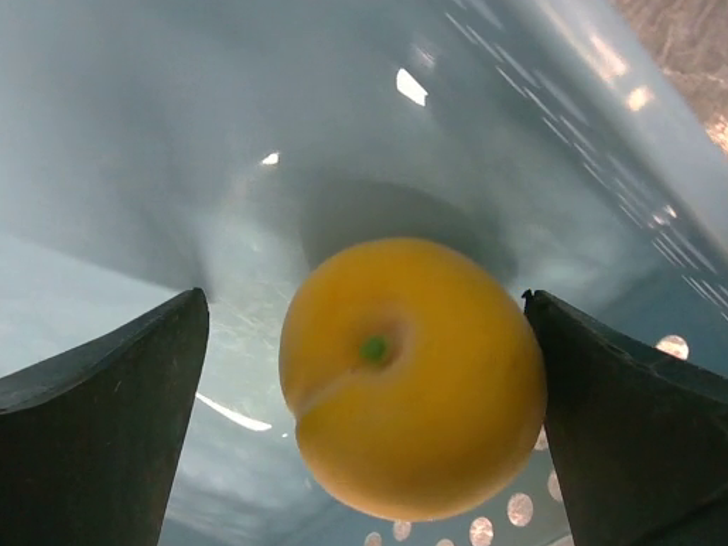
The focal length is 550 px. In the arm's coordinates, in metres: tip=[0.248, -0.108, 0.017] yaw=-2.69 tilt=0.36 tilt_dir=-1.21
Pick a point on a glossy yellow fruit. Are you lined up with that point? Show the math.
Glossy yellow fruit: pixel (413, 384)
Spot straight below the gripper: (363, 297)
Gap right in the picture ≈ 0.009 m
Gap up in the picture ≈ 0.010 m, ignoring height (the point only appears below the landing spot because of the viewpoint)
Picture right, in the arm's axes = (cos(yaw), sin(yaw)) = (cos(-2.69), sin(-2.69)) = (-0.900, -0.436)
Picture up, in the arm's axes = (-sin(yaw), cos(yaw)) = (0.436, -0.900)
Move = gap right × picture right + gap up × picture up = 0.009 × (-0.900, -0.436) + 0.010 × (0.436, -0.900) = (-0.004, -0.013) m
New position = tip + move = (0.248, -0.108) + (-0.004, -0.013) = (0.244, -0.121) m
Length of the move = √((-0.004)² + (-0.013)²) = 0.014 m
Lined up (within 0.02 m)? 0.014 < 0.02, so yes
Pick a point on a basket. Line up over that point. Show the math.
Basket: pixel (130, 108)
Spot straight below the gripper: (363, 297)
Gap right in the picture ≈ -0.053 m
Gap up in the picture ≈ 0.051 m
Picture right, in the arm's axes = (cos(yaw), sin(yaw)) = (cos(-2.69), sin(-2.69)) = (-0.900, -0.436)
Picture up, in the arm's axes = (-sin(yaw), cos(yaw)) = (0.436, -0.900)
Move = gap right × picture right + gap up × picture up = -0.053 × (-0.900, -0.436) + 0.051 × (0.436, -0.900) = (0.070, -0.023) m
New position = tip + move = (0.248, -0.108) + (0.070, -0.023) = (0.318, -0.131) m
Length of the move = √(0.070² + (-0.023)²) = 0.074 m
Lined up before the move (within 0.02 m)? 0.074 ≥ 0.02, so no
